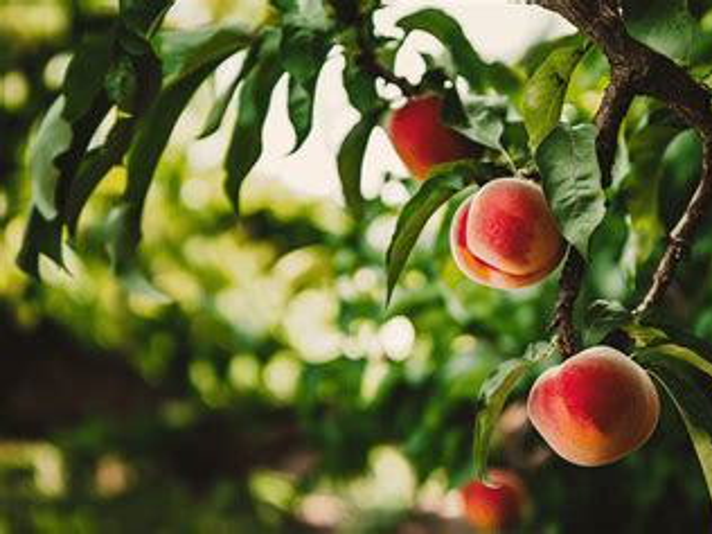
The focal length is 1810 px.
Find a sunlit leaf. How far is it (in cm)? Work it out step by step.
Location: (251, 118)
Edges: (230, 203), (273, 32)
Apparent size = √((273 − 230)² + (203 − 32)²) = 176 px
True size ≈ 9.9 cm
Distance = focal length × true size / apparent size = 1810 × 9.9 / 176 = 101.8 cm
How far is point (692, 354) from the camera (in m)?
0.862
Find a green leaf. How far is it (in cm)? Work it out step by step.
Location: (158, 140)
Edges: (116, 264), (206, 41)
Apparent size = √((206 − 116)² + (264 − 41)²) = 240 px
True size ≈ 13.9 cm
Distance = focal length × true size / apparent size = 1810 × 13.9 / 240 = 104.8 cm
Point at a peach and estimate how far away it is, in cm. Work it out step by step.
Location: (595, 406)
Edges: (530, 413), (659, 399)
Apparent size = √((659 − 530)² + (413 − 399)²) = 130 px
True size ≈ 6.2 cm
Distance = focal length × true size / apparent size = 1810 × 6.2 / 130 = 86.3 cm
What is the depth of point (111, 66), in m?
0.920
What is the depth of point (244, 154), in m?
1.018
